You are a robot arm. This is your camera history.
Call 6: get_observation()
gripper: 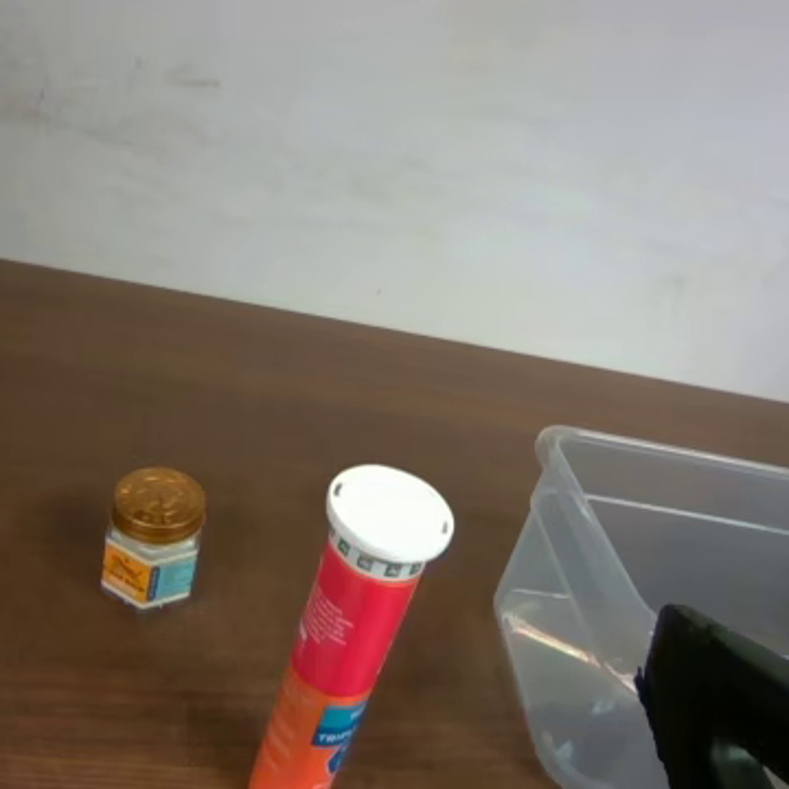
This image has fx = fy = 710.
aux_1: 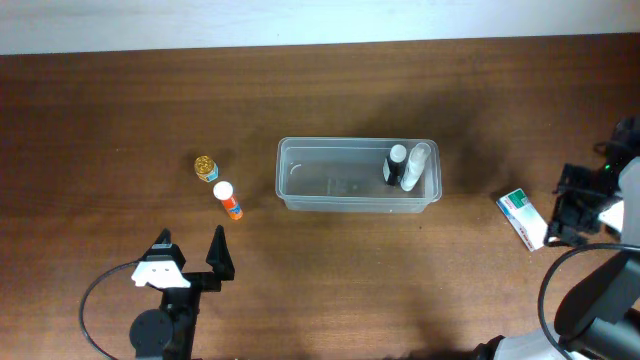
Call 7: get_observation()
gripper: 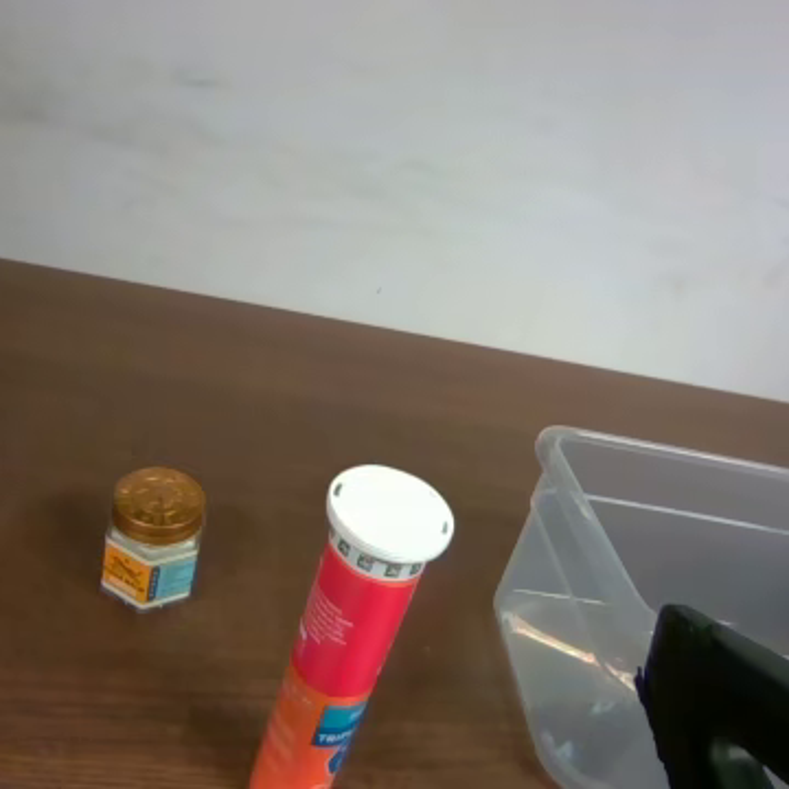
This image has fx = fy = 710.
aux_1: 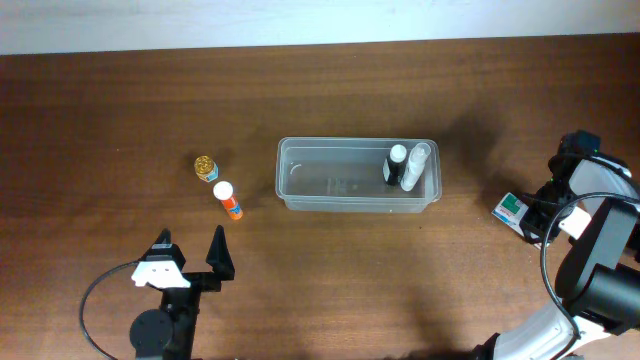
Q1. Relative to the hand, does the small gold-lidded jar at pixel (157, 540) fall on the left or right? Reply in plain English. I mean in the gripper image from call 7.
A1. That's left.

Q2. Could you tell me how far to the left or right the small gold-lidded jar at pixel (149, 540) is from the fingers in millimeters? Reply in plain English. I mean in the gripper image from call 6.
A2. Around 65 millimeters left.

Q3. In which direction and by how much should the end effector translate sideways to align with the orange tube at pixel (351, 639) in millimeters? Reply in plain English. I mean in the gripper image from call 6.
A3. Roughly 12 millimeters right for the orange tube at pixel (351, 639).

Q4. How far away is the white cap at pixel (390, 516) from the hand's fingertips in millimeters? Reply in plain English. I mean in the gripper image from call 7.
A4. The fingertips are 88 millimeters from the white cap at pixel (390, 516).

